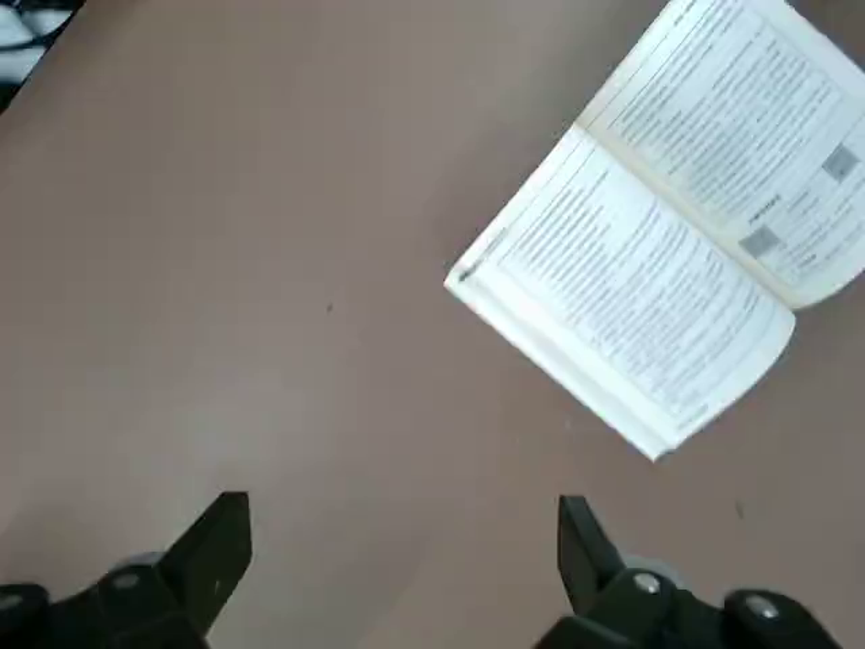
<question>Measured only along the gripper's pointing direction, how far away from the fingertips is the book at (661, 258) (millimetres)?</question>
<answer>258</answer>
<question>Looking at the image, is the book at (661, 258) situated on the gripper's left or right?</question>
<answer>right</answer>
